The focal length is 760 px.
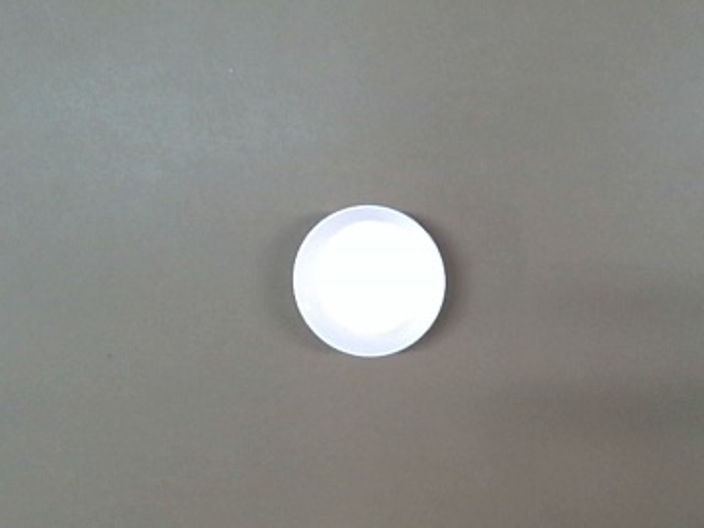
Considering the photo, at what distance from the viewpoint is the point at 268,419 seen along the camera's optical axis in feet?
2.17

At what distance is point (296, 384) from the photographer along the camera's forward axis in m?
0.66

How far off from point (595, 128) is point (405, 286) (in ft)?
0.67

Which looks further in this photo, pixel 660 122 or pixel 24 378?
pixel 24 378

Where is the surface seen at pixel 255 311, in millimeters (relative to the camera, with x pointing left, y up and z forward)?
(79, -41, 655)

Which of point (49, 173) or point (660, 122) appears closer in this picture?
point (660, 122)

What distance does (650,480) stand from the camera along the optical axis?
0.63m

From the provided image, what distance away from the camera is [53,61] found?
0.65 meters

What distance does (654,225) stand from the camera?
0.62m

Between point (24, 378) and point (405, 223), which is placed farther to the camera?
point (24, 378)

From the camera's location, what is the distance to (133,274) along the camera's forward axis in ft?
2.17

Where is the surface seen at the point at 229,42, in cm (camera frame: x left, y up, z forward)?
(9.4, 17.4, 64.0)

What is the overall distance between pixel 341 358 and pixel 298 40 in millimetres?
260

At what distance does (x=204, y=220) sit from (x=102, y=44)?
15.5cm

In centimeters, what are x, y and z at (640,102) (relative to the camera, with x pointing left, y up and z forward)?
(-23.7, 13.4, 61.1)

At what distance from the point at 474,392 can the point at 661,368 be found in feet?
0.54

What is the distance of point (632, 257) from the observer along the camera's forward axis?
62.0 centimetres

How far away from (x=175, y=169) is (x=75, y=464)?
0.879 ft

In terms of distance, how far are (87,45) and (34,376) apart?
10.78 inches

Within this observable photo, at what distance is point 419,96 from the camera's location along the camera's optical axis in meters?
0.63

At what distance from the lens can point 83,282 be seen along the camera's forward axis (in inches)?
26.21
